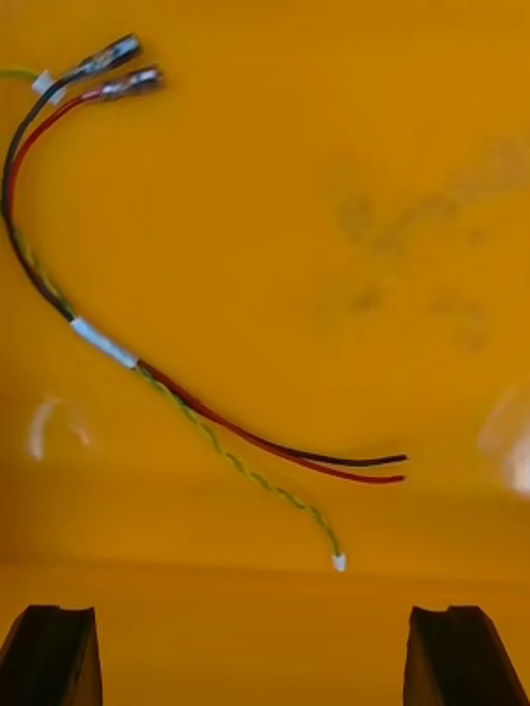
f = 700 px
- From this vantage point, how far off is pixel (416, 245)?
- 206 millimetres
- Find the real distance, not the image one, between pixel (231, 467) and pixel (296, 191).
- 98 millimetres
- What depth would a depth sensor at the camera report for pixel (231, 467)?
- 242 millimetres
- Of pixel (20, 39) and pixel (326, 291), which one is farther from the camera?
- Pixel (326, 291)
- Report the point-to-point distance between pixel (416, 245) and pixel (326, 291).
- 30 millimetres
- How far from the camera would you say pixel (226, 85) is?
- 187 millimetres
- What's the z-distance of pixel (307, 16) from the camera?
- 178 millimetres
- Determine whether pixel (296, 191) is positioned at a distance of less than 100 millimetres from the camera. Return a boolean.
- False
